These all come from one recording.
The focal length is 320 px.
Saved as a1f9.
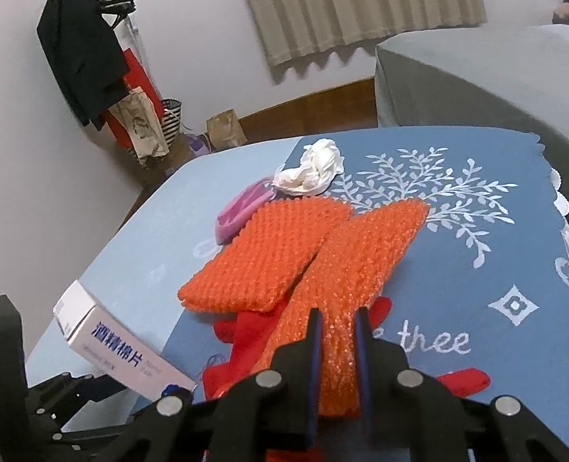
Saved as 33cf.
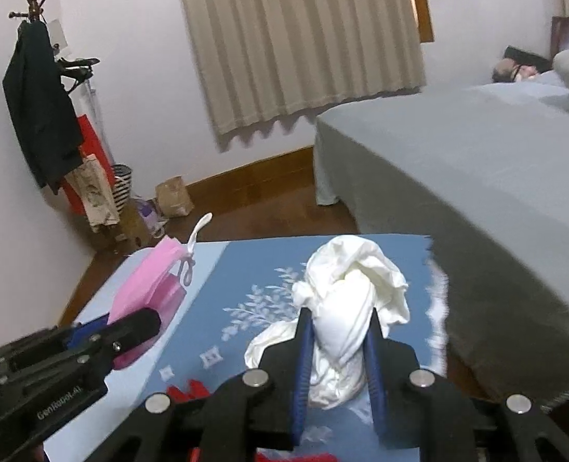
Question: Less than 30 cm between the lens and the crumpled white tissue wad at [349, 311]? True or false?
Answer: true

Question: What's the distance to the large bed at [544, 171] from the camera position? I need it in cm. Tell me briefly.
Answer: Around 55.9 cm.

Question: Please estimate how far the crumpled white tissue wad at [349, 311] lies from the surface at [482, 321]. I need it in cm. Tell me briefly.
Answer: About 61.1 cm, straight-line.

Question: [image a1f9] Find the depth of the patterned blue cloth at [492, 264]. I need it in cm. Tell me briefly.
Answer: Around 19.2 cm.

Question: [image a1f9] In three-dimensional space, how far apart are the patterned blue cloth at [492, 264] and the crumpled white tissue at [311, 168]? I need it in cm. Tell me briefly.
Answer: About 20.1 cm, straight-line.

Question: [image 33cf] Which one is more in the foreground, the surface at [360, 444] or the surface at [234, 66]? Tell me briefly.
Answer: The surface at [360, 444].

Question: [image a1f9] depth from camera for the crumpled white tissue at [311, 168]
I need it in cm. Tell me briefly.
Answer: It's about 32.6 cm away.

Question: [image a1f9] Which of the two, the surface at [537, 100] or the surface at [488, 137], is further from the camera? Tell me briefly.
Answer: The surface at [537, 100] is more distant.

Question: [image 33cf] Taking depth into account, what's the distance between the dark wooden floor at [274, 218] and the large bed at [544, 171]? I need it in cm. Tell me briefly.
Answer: The distance is about 143.1 cm.

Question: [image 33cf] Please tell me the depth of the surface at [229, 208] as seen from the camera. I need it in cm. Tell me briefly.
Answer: Somewhere near 211.7 cm.

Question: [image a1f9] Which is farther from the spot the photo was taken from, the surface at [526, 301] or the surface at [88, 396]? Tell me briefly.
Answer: The surface at [88, 396].

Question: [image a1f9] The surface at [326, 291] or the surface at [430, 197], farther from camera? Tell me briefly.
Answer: the surface at [430, 197]

